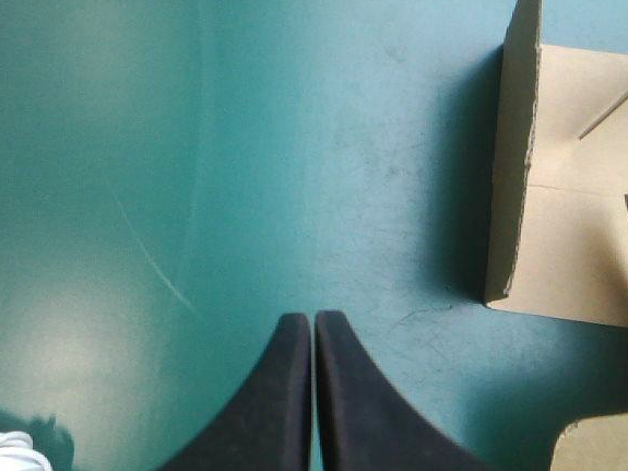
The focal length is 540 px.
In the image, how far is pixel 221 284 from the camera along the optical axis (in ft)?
1.081

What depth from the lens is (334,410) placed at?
8.1 centimetres

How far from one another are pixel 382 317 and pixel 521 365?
3.39 inches

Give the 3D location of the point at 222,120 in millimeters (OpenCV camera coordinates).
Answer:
(-59, -74, 342)

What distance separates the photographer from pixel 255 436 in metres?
0.073

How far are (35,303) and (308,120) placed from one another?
0.199 metres

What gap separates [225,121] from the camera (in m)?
0.342

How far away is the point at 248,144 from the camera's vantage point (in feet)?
1.118

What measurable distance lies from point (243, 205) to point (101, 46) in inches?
5.54

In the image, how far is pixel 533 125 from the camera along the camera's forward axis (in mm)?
268

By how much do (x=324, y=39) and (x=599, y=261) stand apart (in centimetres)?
22.2

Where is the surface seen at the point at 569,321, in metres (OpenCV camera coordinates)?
(0.154, 0.052, 0.333)

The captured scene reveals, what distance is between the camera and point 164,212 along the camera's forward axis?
33.4 centimetres

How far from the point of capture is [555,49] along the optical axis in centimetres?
35.5

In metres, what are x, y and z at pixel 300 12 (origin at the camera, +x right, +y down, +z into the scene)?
(-0.009, -0.148, 0.353)

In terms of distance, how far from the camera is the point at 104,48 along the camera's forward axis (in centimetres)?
34.6

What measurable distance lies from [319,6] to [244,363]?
0.770 feet

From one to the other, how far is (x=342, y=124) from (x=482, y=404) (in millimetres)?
190
